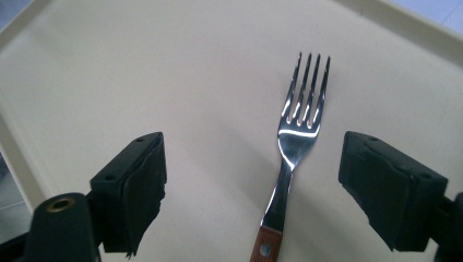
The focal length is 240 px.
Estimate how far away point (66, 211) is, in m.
0.060
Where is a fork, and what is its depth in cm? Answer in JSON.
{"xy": [298, 129], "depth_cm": 15.2}
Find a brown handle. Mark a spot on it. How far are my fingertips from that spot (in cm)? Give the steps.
Where the fingertips would meet: pixel (249, 144), depth ≈ 11.2 cm
Brown handle: pixel (265, 250), depth ≈ 13.7 cm
Ahead = object depth − fingertip depth = 13.7 − 11.2 = 2.5 cm
Right of the fingertips ≈ 1.1 cm
Down from the fingertips ≈ 6.3 cm
Straight-line distance = √(ahead² + right² + down²) = √(2.5² + 1.1² + 6.3²) = 6.9 cm
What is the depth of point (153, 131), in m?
0.177
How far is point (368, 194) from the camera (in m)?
0.081
